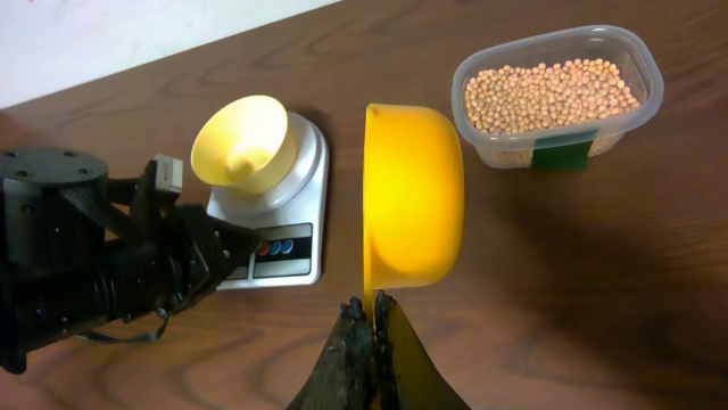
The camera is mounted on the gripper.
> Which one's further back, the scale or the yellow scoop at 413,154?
The scale.
